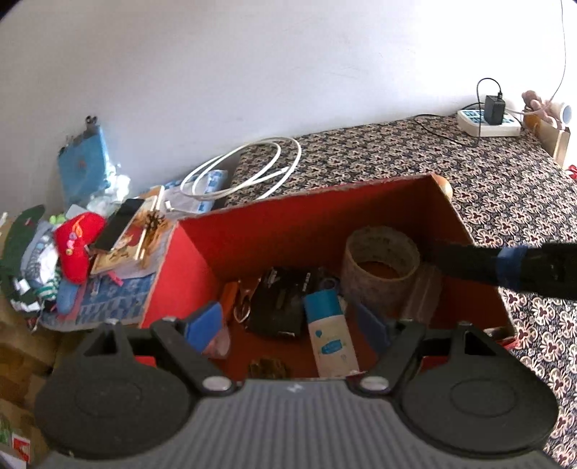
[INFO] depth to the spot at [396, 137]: 54cm
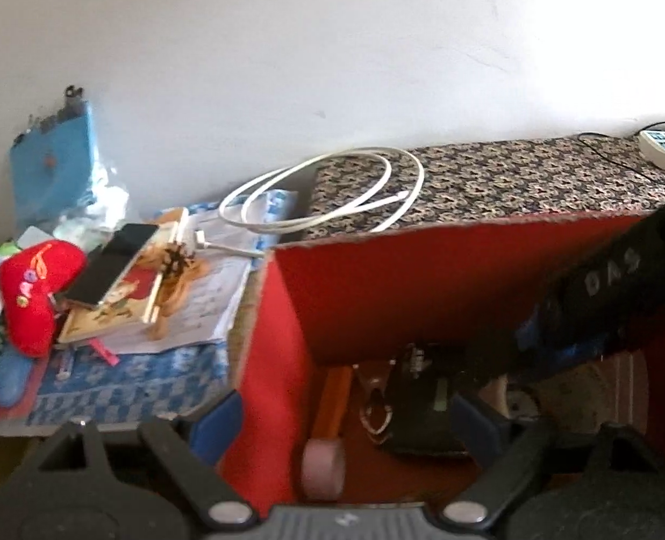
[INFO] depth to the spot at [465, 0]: 47cm
